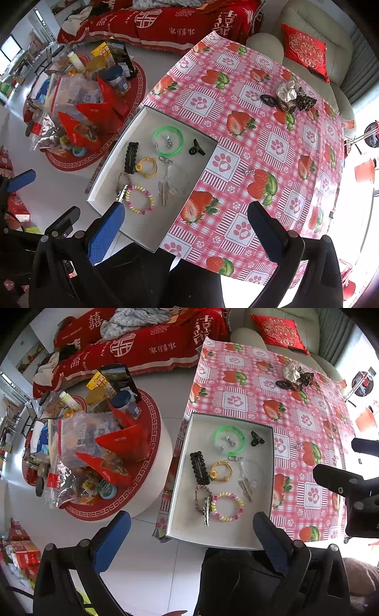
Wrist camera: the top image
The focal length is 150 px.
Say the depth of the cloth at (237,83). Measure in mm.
407 millimetres or so.
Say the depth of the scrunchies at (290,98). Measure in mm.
About 373 millimetres.
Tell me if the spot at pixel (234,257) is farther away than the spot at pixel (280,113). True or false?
False.
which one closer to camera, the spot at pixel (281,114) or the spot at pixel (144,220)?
Closer: the spot at pixel (144,220)
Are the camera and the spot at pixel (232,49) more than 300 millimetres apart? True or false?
True.
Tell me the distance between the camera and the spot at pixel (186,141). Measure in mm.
355 millimetres or so.
